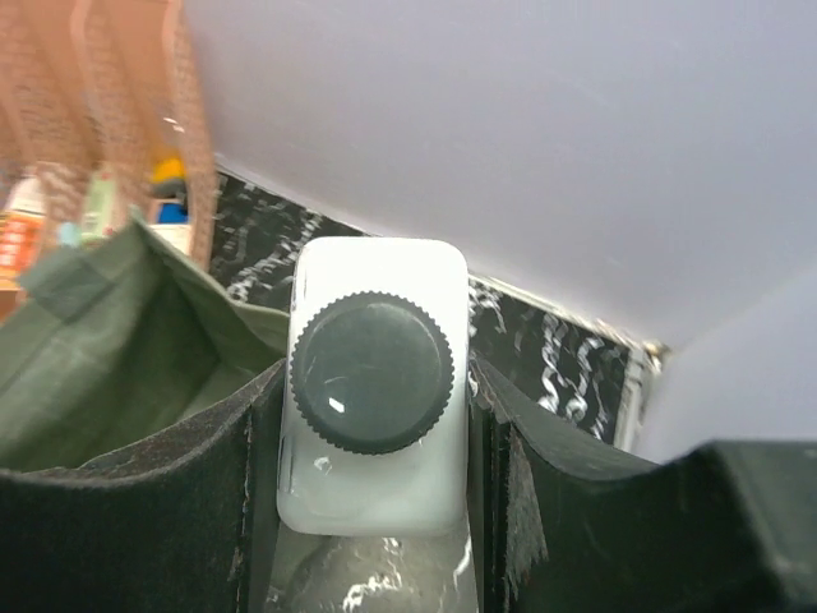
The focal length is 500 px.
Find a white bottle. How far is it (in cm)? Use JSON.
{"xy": [375, 408], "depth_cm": 10.5}
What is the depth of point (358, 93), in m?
0.597
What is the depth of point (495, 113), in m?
0.554
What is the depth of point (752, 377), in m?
0.541
